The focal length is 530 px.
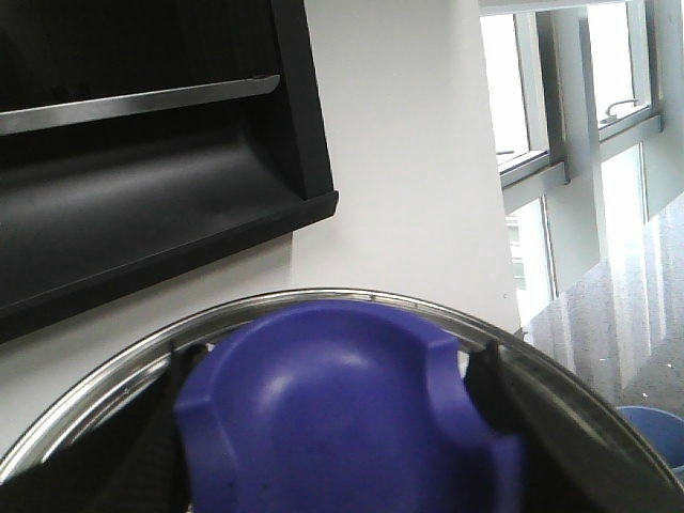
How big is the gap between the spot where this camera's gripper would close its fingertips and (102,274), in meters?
0.269

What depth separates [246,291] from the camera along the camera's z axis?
478 mm

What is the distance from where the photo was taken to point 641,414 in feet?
1.476

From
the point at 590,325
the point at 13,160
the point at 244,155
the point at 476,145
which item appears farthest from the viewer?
the point at 590,325

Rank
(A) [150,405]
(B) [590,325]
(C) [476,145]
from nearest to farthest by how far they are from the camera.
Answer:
1. (A) [150,405]
2. (C) [476,145]
3. (B) [590,325]

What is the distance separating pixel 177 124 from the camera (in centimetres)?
40.3

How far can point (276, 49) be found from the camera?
1.362 ft

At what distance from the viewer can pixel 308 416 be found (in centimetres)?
10.8

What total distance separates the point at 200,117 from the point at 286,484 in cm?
36.1

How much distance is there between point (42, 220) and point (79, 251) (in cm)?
2.9

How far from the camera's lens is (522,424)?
0.318 ft

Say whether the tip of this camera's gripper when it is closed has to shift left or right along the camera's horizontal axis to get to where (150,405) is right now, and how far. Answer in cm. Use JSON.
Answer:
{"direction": "left", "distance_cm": 3.2}

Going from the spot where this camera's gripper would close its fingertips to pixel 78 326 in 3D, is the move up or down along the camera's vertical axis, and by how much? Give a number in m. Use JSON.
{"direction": "down", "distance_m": 0.032}

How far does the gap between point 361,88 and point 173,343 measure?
0.446m

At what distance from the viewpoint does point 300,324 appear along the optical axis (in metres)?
0.119

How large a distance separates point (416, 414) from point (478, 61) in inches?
26.86

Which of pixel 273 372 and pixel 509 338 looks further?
pixel 509 338

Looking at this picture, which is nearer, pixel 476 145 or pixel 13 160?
pixel 13 160

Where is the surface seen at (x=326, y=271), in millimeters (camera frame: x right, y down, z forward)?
(-17, 38, 547)

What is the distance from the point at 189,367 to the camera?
0.107 metres

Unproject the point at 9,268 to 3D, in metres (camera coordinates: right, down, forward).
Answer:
(-0.199, 0.020, 0.318)

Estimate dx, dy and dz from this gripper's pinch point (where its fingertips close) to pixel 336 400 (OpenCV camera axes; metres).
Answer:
(-0.001, 0.002, -0.006)

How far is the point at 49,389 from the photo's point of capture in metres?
0.371

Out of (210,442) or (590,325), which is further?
(590,325)

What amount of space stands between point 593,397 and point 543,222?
1.732m

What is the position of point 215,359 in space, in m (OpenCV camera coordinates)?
(-0.025, 0.025, 0.104)

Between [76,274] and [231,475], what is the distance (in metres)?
0.291
